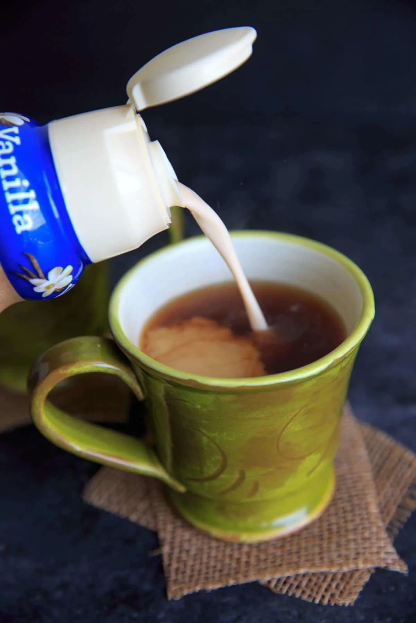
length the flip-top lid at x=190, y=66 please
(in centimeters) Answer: 4.5 cm.
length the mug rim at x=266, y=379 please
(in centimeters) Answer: 9.0 cm.
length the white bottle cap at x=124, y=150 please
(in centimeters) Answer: 8.1 cm.
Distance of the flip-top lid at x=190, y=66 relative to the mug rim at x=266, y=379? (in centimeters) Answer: 10.3 cm.
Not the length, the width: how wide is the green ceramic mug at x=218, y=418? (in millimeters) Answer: 113 mm.
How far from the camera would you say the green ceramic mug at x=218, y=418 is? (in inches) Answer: 12.6 in.
